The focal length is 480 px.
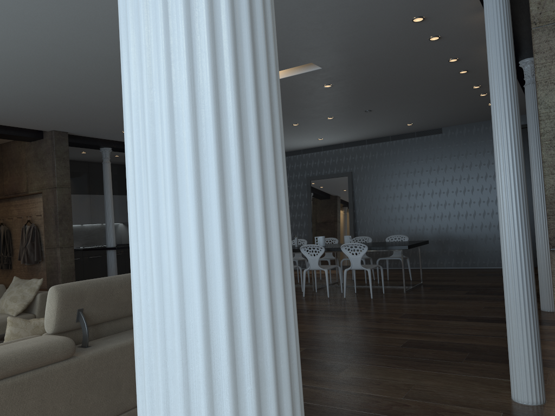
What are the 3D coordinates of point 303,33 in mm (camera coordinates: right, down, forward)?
(252, -1674, 4605)

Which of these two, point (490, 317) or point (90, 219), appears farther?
point (90, 219)

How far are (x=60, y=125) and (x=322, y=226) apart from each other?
6.26 meters

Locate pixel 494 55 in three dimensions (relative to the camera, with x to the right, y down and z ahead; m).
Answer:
(1.36, -0.96, 3.02)

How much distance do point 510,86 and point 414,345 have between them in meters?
2.46

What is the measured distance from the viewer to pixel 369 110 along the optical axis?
26.6 feet

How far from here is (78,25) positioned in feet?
13.5

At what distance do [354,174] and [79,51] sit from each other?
7.63 meters

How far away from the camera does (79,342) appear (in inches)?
108

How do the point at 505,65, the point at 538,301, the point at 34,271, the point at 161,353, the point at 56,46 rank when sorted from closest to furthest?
the point at 161,353 → the point at 505,65 → the point at 56,46 → the point at 538,301 → the point at 34,271

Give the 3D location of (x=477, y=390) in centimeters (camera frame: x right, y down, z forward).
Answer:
(133, 122, 319)

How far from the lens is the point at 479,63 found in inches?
233

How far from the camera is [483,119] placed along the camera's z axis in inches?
378

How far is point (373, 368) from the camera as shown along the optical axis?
12.5 feet

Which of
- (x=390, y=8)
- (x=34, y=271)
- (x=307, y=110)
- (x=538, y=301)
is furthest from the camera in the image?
(x=34, y=271)

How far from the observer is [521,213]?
2950 millimetres

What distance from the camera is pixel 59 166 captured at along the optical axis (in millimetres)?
8109

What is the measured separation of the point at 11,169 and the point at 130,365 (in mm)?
7429

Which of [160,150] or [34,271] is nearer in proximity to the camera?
[160,150]

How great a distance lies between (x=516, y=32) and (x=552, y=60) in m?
2.93

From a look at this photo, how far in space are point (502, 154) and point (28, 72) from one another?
15.7ft

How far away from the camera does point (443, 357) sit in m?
3.97

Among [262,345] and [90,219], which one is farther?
[90,219]
